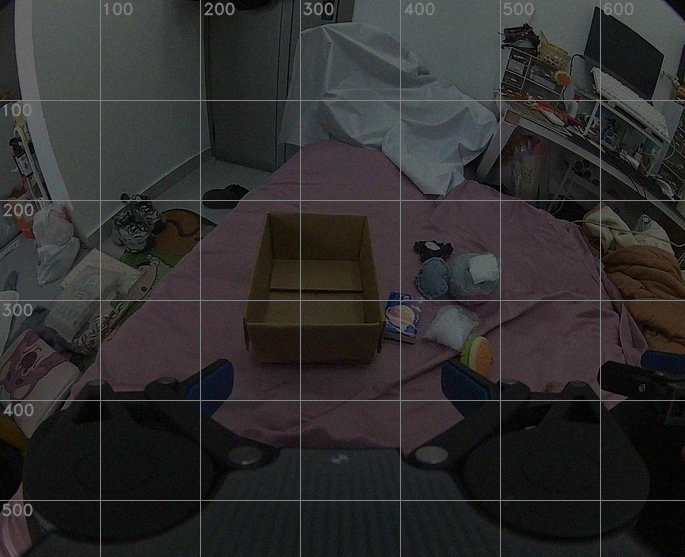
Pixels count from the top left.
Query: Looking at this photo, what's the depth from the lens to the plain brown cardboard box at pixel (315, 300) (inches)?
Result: 18.5
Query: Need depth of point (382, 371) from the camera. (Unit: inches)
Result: 15.7
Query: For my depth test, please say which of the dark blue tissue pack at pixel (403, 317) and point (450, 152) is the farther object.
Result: point (450, 152)
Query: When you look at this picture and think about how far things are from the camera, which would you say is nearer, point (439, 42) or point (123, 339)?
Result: point (123, 339)
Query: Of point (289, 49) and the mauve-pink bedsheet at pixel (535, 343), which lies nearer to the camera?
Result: mauve-pink bedsheet at pixel (535, 343)
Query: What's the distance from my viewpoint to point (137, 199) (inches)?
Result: 45.1
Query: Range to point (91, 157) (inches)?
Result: 36.7
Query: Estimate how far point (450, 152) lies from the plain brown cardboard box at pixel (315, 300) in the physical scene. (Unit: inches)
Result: 26.0
